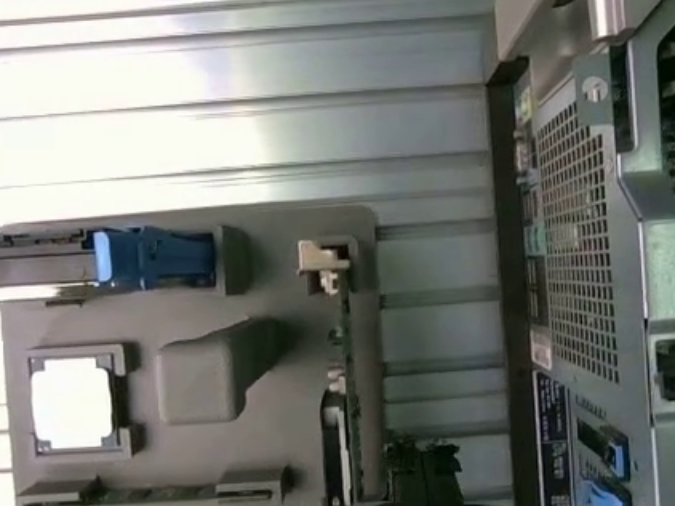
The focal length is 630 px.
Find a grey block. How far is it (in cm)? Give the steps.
Pixel: (207, 372)
Edge pixels: (211, 334), (235, 418)
Apparent size = √((235 − 211)² + (418 − 334)²) = 87 px
Physical size ≈ 3.2 cm
Depth = focal length × physical size / apparent size = 630 × 3.2 / 87 = 23.2 cm
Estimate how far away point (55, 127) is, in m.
0.37
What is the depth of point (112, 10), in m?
0.36
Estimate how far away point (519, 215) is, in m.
0.35
